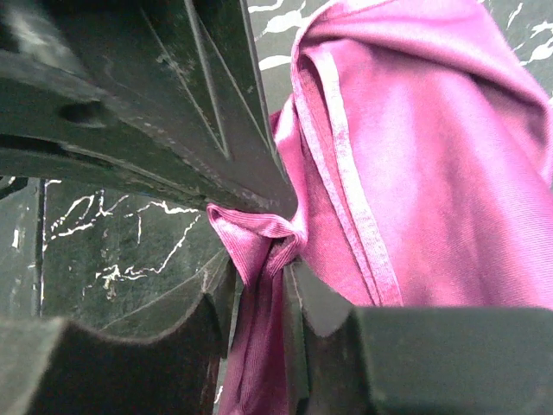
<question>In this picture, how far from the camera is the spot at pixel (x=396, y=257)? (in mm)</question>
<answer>Close to 142 mm.</answer>
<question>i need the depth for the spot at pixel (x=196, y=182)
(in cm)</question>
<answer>Around 9.9 cm.</answer>
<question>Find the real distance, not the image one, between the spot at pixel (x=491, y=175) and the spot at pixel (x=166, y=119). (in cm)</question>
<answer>Just about 10.6 cm.</answer>
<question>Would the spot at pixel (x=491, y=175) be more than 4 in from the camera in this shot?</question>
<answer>Yes</answer>
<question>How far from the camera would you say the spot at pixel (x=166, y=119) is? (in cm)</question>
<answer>8.5 cm.</answer>
